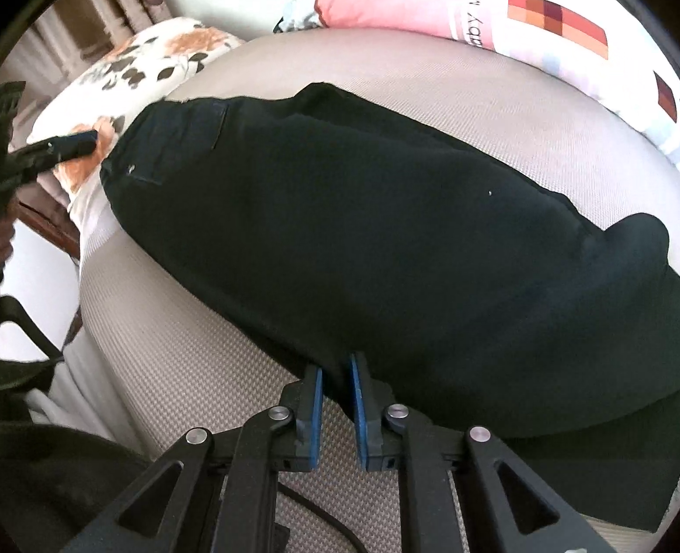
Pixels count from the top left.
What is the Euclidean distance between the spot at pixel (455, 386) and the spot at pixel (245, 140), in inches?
Roughly 9.7 in.
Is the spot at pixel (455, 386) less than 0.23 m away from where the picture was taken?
yes
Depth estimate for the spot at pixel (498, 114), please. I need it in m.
Estimated at 0.200 m.
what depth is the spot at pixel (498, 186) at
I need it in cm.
It's about 15.1 cm away.
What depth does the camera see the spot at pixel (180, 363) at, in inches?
Roughly 5.8 in.
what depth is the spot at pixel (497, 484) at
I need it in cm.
It's roughly 4.3 cm from the lens.
